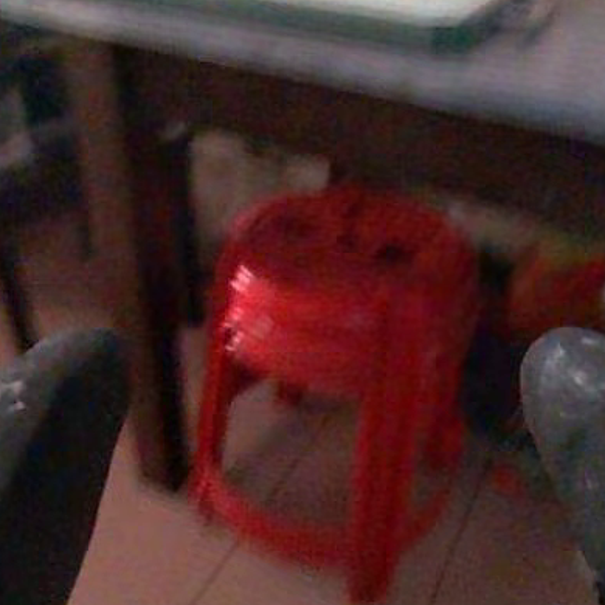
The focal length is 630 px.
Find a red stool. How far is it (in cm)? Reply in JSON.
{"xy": [388, 331], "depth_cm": 65.2}
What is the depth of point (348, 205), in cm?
80.1
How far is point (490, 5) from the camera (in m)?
0.48
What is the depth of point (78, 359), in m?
0.08
